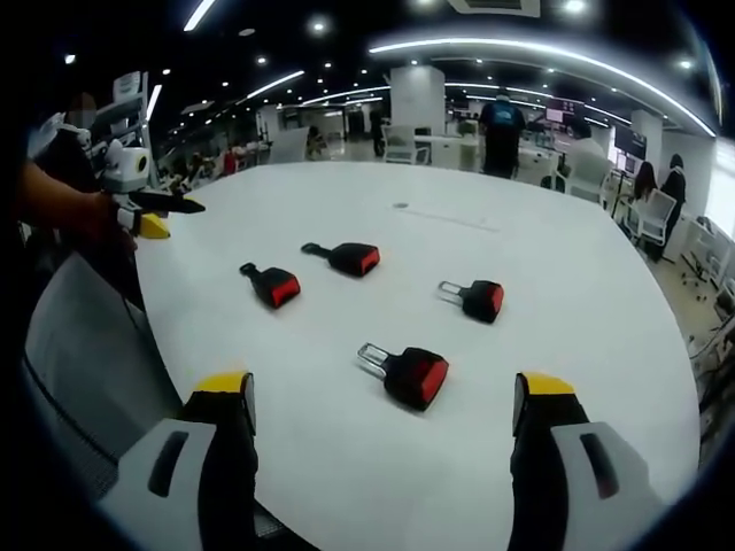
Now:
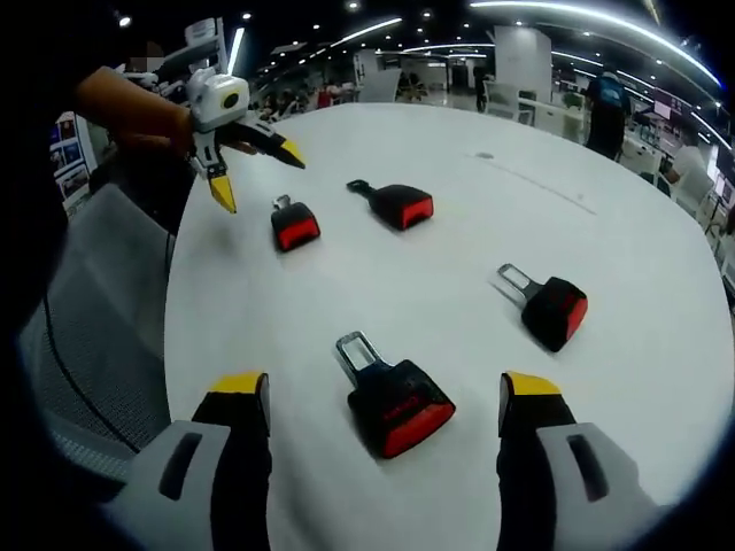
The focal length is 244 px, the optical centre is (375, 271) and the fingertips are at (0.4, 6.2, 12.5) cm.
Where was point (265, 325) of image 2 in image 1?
[290, 360]
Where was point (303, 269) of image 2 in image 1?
[299, 317]
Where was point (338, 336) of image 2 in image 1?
[356, 349]
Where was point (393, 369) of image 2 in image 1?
[402, 354]
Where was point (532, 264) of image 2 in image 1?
[458, 278]
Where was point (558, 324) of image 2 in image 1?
[487, 306]
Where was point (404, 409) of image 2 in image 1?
[422, 370]
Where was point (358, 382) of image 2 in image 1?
[385, 369]
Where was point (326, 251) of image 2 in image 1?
[309, 302]
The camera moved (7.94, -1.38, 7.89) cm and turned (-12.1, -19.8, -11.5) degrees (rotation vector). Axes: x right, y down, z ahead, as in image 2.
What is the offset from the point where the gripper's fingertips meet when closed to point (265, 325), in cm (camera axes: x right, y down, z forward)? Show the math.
Same point in image 1: (290, 360)
Lens distortion: small
Corrected for the turn = (290, 360) rotated by (12.1, 19.8, 11.5) degrees = (370, 293)
Parallax in x = 370 - 265 = 105 px
Pixels from centre = 370 - 375 = -5 px
Depth = (focal length · move right - pixels from centre · move ahead) / parallax = (244 · 7.94 - (-5) · 7.89) / 105 = (1937.36 - (-39.45)) / 105 = 1976.81 / 105 = 18.8 cm
Right of the camera ≈ -9.3 cm
Down from the camera ≈ 4.6 cm
From the fingertips = (right, down, depth) - fingertips = (-9.3, 4.6, 18.8) - (0.4, 6.2, 12.5) = (-9.7, -1.6, 6.3) cm
Would the fingertips close on that exact spot? no
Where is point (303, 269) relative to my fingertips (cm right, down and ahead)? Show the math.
Same point in image 1: (299, 317)
Lens distortion: small
Corrected for the turn = (299, 317) rotated by (12.1, 19.8, 11.5) degrees = (384, 257)
Parallax in x = 384 - 303 = 81 px
Pixels from centre = 384 - 375 = 9 px
Depth = (focal length · move right - pixels from centre · move ahead) / parallax = (244 · 7.94 - 9 · 7.89) / 81 = (1937.36 - 71.01) / 81 = 1866.35 / 81 = 23.0 cm
Right of the camera ≈ -7.0 cm
Down from the camera ≈ -0.2 cm
From the fingertips = (right, down, depth) - fingertips = (-7.0, -0.2, 23.0) - (0.4, 6.2, 12.5) = (-7.4, -6.4, 10.5) cm
Would the fingertips close on that exact spot? no
